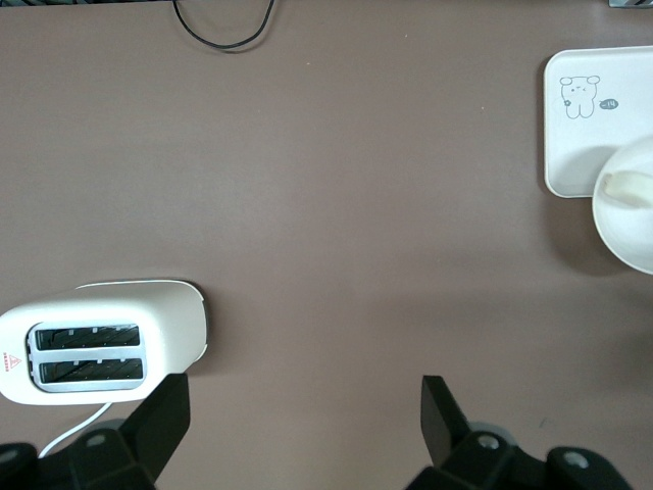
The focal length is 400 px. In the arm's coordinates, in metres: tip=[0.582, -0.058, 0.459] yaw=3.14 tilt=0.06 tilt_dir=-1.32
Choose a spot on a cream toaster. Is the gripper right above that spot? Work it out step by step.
Cream toaster: at (97, 343)
Going straight down, the gripper lands at: (328, 281)
Offset right in the picture ≈ -0.289 m
Offset up in the picture ≈ -0.059 m
Picture right, in the arm's axes = (cos(yaw), sin(yaw)) = (cos(3.14), sin(3.14)) = (-1.000, 0.002)
Picture up, in the arm's axes = (-sin(yaw), cos(yaw)) = (-0.002, -1.000)
Move = offset right × picture right + offset up × picture up = -0.289 × (-1.000, 0.002) + (-0.059) × (-0.002, -1.000) = (0.289, 0.058) m
Goal = tip + move = (0.582, -0.058) + (0.289, 0.058) = (0.871, 0.000) m
Distance to move = √(0.289² + 0.058²) = 0.295 m
Lined up (within 0.02 m)? 0.295 ≥ 0.02, so no
